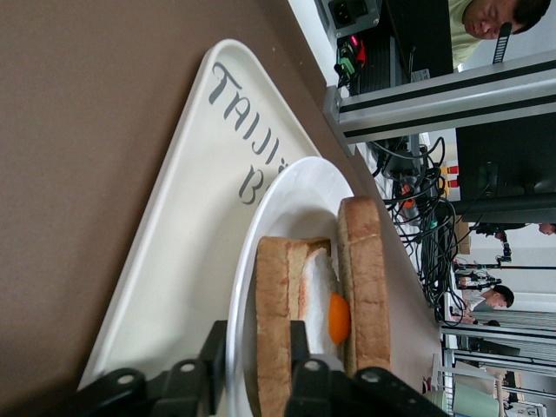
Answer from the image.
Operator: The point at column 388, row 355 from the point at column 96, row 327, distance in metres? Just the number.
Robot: 0.143
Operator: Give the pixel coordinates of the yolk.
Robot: column 339, row 317
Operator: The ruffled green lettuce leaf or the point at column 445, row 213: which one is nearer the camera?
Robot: can't see any ruffled green lettuce leaf
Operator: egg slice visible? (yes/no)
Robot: yes
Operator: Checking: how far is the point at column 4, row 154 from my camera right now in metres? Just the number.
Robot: 0.107
